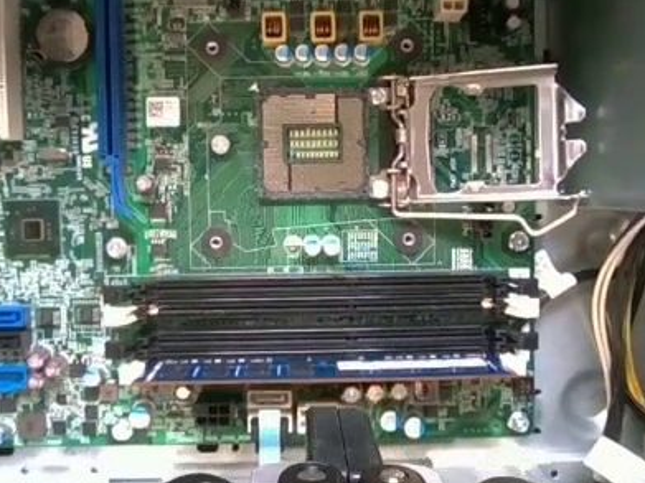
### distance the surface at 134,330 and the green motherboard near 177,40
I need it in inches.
4.4

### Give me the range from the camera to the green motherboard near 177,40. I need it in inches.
9.7

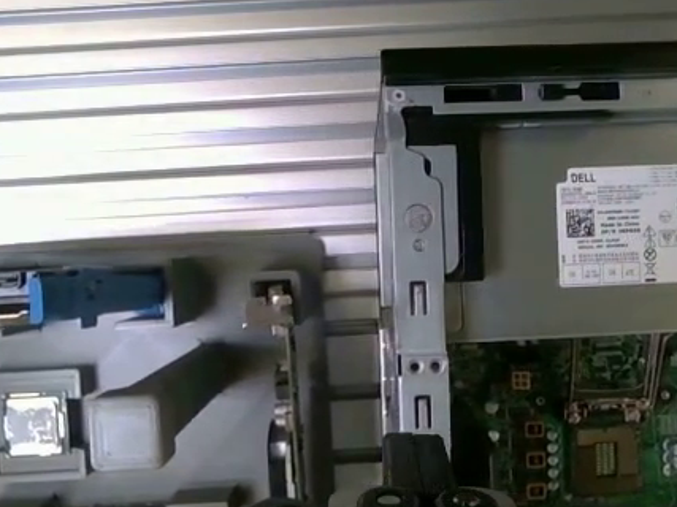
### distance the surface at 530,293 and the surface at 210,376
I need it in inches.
7.7

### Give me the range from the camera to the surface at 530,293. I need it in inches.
8.7

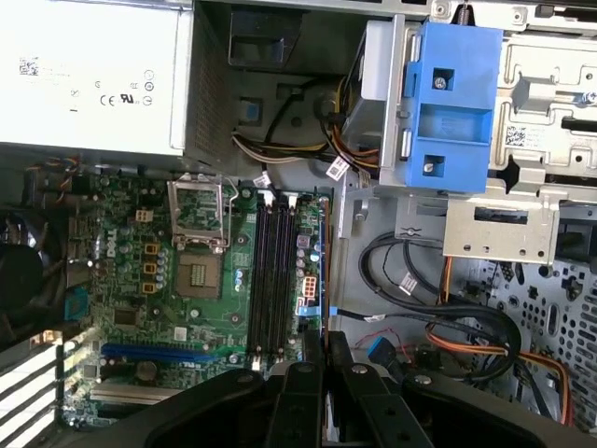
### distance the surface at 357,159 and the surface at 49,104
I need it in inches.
8.5

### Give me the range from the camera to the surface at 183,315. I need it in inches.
13.7

